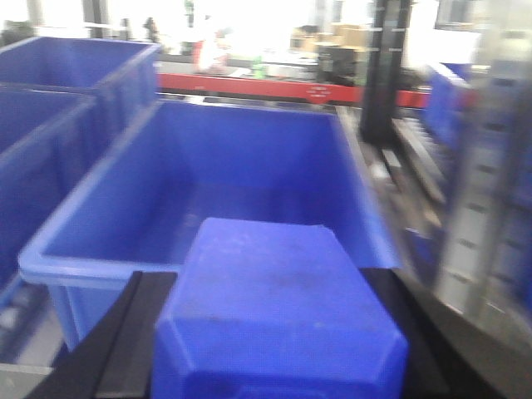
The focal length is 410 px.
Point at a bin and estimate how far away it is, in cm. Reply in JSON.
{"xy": [189, 162], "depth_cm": 82.5}
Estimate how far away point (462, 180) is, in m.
0.521
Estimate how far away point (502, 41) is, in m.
0.464
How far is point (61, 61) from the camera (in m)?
1.151
